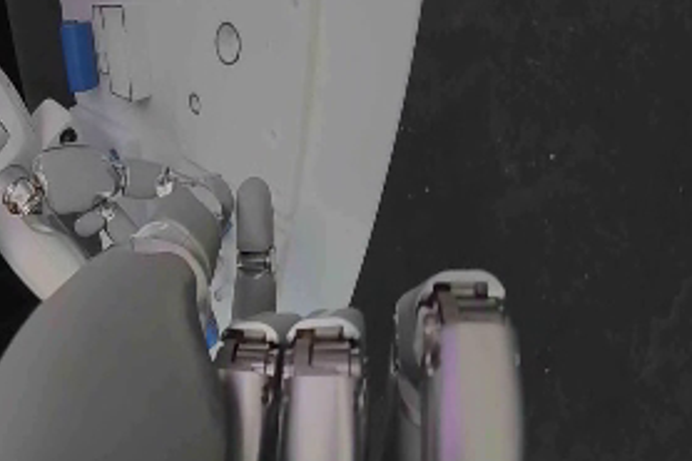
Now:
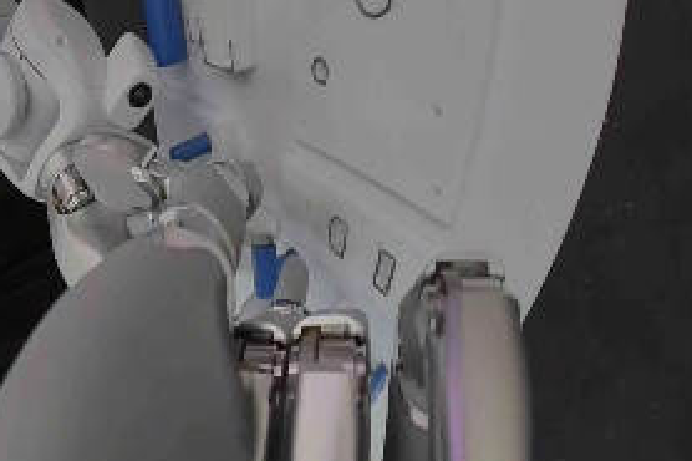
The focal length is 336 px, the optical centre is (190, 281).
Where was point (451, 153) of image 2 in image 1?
[286, 163]
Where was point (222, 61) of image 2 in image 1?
[124, 91]
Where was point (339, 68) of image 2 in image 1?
[207, 102]
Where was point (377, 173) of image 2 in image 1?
[237, 181]
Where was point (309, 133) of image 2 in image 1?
[189, 151]
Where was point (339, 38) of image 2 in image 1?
[206, 79]
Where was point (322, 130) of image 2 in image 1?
[198, 149]
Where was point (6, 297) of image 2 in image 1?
out of view
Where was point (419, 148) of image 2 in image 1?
[264, 161]
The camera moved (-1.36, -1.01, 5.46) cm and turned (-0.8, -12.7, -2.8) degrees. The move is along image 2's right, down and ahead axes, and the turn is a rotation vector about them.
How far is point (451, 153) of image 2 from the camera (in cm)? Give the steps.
Same point in image 1: (286, 163)
Lens distortion: too large to triangulate
Depth by eye ≈ 11.4 cm
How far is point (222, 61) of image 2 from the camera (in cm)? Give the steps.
Same point in image 1: (124, 91)
Lens distortion: too large to triangulate
Depth by eye ≈ 21.5 cm
